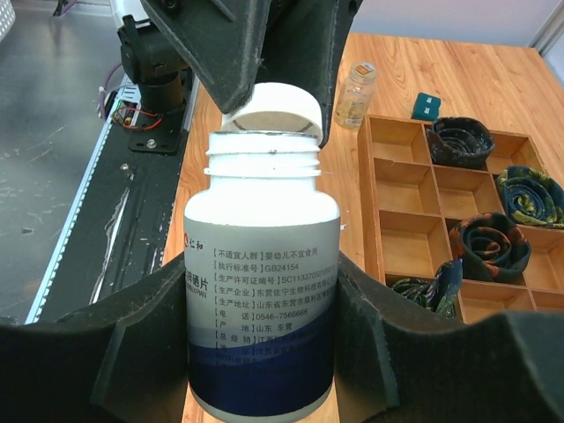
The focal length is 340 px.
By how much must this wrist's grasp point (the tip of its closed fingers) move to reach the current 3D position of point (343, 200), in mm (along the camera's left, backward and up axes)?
(-97, -336, 32)

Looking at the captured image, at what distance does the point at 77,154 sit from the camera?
0.484 metres

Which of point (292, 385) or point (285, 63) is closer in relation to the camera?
point (292, 385)

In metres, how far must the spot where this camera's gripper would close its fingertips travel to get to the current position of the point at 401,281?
0.271

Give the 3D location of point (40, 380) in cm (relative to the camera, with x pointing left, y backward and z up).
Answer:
(3.6, -5.1, -2.5)

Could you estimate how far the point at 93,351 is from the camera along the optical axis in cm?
5.8

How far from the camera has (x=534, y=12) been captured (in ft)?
2.348

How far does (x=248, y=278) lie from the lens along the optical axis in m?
0.090

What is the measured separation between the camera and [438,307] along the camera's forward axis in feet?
1.126

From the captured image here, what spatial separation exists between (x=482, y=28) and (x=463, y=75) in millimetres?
163

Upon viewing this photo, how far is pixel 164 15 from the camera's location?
0.141 meters

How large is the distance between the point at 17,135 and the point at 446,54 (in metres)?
0.792

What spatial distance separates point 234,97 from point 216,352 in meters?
0.080

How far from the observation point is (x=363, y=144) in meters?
0.508

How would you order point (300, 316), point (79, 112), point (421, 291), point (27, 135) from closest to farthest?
point (300, 316) → point (421, 291) → point (27, 135) → point (79, 112)

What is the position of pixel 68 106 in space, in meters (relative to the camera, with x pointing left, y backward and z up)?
(0.332, -0.533, 0.162)

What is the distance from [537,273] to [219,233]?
0.501 m

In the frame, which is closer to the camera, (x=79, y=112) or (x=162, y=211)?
(x=162, y=211)

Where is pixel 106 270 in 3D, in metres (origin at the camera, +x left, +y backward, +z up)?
(0.203, -0.400, -0.071)

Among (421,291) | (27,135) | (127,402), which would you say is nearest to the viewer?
(127,402)

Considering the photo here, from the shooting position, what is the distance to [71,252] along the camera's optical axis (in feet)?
1.333

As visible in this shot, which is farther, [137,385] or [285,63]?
[285,63]

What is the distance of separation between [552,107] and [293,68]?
0.715 meters

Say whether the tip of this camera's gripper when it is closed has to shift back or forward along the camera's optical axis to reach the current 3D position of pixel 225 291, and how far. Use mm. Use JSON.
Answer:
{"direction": "back", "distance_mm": 57}

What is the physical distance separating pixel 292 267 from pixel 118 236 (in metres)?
0.390

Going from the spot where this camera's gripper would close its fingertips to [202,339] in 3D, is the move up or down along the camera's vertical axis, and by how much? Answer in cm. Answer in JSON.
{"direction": "down", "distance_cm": 1.8}

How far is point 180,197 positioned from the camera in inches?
18.27
